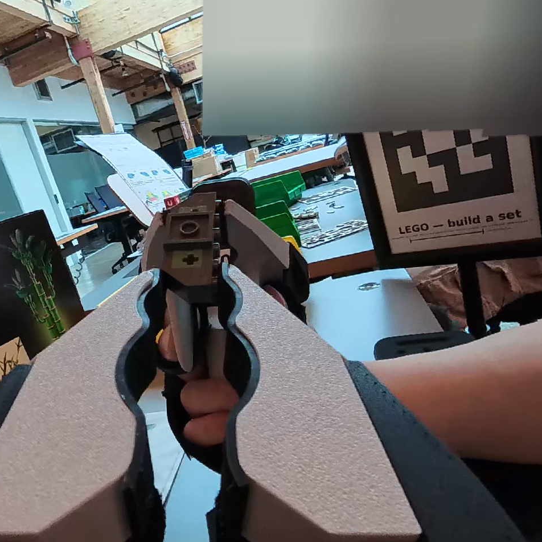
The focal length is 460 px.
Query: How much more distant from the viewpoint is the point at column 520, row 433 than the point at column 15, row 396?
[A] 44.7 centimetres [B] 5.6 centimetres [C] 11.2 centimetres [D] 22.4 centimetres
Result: D
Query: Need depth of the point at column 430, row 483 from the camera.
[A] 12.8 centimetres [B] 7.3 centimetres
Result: B
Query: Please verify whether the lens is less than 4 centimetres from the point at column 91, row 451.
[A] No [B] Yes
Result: A
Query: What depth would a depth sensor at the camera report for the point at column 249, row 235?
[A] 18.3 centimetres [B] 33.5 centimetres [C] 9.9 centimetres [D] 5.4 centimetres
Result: A
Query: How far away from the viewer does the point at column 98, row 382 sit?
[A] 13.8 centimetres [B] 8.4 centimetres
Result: B
